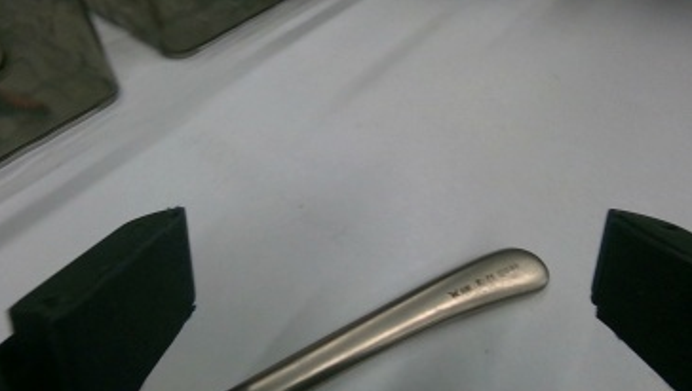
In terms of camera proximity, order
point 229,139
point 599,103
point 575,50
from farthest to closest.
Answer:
1. point 575,50
2. point 599,103
3. point 229,139

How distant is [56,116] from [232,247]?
9.1cm

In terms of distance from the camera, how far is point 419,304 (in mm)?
133

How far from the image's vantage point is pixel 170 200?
154 millimetres

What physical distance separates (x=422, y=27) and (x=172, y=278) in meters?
0.22

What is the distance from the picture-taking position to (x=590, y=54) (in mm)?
244

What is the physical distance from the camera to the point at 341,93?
0.656 feet

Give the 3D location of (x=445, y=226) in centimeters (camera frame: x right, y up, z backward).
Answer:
(3.8, -1.2, -15.8)

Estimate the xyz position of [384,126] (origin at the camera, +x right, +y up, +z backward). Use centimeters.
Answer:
(1.8, 3.2, -18.9)

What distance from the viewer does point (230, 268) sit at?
0.14 meters

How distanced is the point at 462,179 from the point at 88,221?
0.471 ft

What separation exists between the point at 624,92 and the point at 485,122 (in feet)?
0.31

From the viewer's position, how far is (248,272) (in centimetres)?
14.0

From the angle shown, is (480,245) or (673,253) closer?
(673,253)

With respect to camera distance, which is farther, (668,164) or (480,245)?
(668,164)

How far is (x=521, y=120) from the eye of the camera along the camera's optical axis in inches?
7.91

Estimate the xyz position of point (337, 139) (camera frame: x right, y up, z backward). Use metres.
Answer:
(-0.004, 0.025, -0.181)

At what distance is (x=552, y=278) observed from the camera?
14.9 cm

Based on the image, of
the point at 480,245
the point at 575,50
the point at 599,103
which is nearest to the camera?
the point at 480,245

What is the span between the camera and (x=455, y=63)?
22.4cm

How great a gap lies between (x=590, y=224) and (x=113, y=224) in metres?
0.18

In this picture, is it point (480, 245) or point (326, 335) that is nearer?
point (326, 335)
